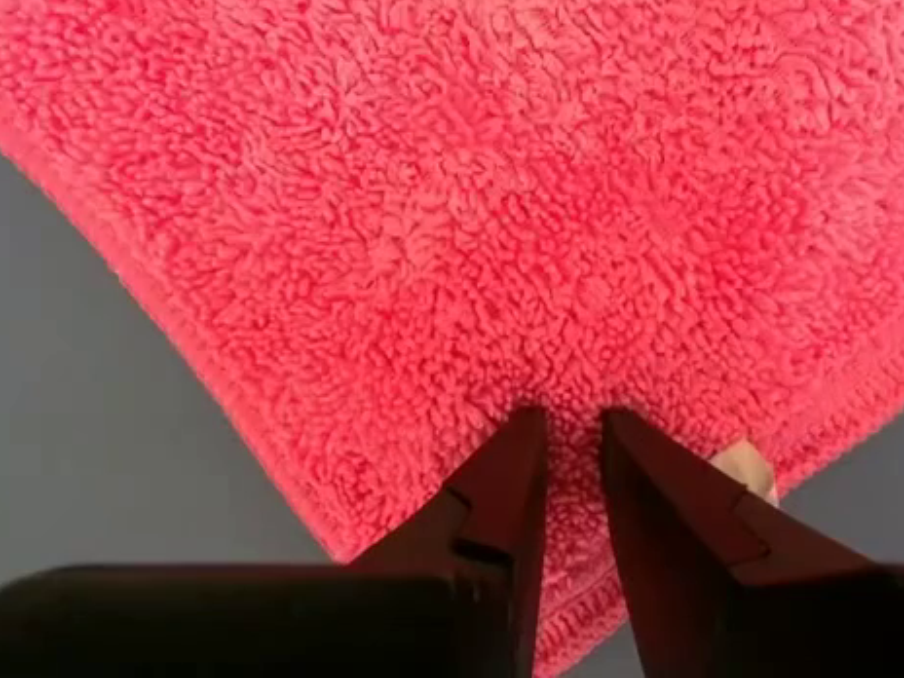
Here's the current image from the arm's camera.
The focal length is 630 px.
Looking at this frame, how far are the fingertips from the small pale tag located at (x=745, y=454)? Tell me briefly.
Looks like 1.1 inches.
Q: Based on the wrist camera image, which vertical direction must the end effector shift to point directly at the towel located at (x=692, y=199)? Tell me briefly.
Up from the camera's view.
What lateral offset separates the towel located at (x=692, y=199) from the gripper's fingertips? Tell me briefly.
Around 0.7 inches right.
